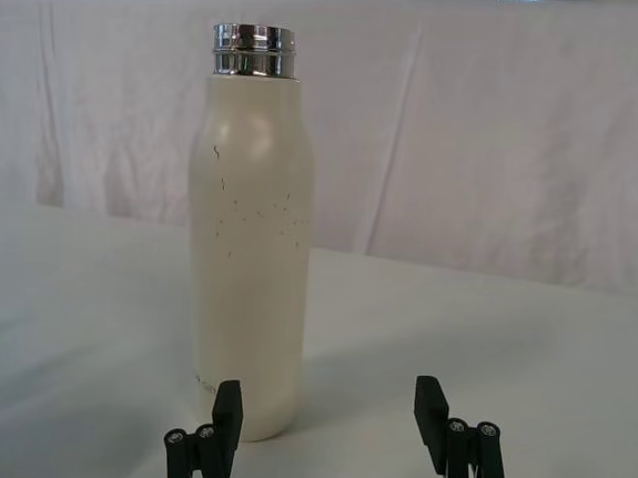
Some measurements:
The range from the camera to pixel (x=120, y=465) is 234 mm.
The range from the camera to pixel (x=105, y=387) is 293 mm.
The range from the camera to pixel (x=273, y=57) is 201 mm.
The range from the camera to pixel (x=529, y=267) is 574 mm.
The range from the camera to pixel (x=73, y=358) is 320 mm.
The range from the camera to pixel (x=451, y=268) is 593 mm.
